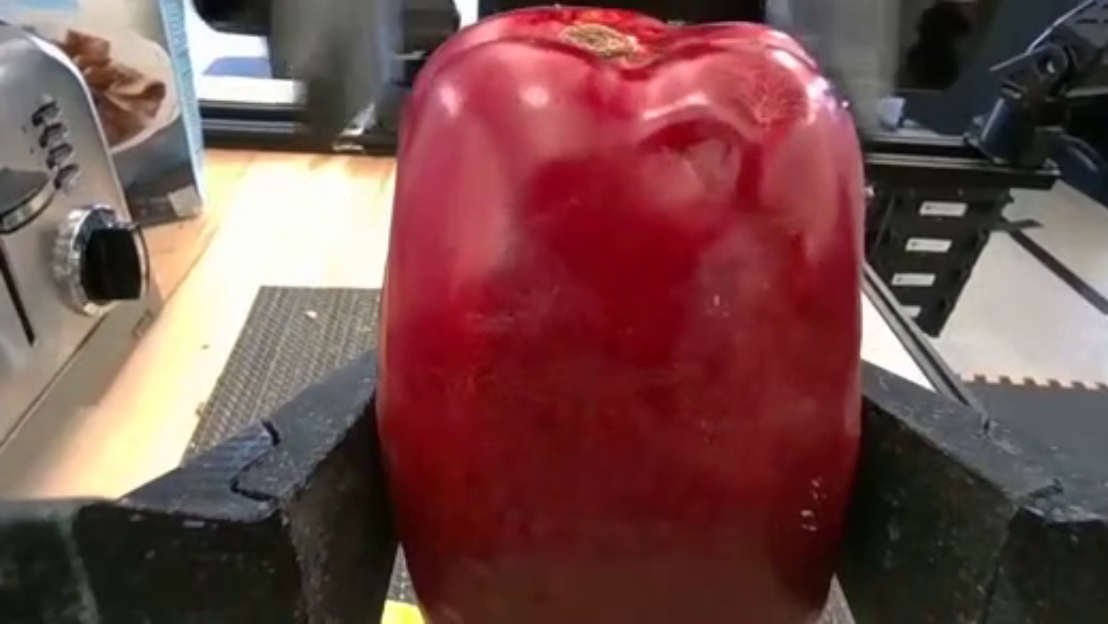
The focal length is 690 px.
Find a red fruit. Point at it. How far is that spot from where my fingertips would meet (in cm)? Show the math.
Where the fingertips would meet: pixel (602, 367), depth ≈ 11.0 cm
Red fruit: pixel (620, 347), depth ≈ 6.9 cm
Forward = object depth − fingertip depth = 6.9 − 11.0 = -4.1 cm
Right of the fingertips ≈ -0.2 cm
Down from the fingertips ≈ -0.9 cm
Distance = √(forward² + right² + down²) = √((-4.1)² + (-0.2)² + (-0.9)²) = 4.2 cm
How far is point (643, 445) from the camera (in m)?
0.071
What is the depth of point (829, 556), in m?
0.081
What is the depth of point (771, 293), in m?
0.070
